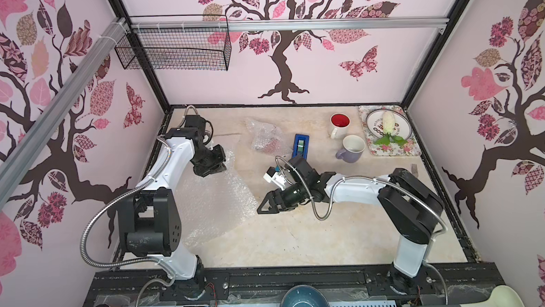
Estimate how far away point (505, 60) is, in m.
0.738
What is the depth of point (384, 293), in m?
0.736
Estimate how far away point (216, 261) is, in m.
0.798
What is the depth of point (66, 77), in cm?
68.1
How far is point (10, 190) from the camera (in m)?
0.501
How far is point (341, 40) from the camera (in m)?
1.039
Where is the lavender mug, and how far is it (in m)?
(353, 146), 1.024 m
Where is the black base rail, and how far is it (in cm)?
(420, 293), 72.8 cm
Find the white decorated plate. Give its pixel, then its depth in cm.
(403, 127), 112.9 cm
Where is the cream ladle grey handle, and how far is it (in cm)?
(508, 300), 71.7 cm
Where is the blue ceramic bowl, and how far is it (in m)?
(304, 305), 0.713 m
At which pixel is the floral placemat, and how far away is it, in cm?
(375, 149), 106.3 cm
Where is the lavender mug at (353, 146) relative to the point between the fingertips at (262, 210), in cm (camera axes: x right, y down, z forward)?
36.0, -19.9, 20.0
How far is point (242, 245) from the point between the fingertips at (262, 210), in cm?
13.3
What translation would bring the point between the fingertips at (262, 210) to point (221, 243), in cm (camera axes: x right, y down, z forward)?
-13.7, 11.1, 0.8
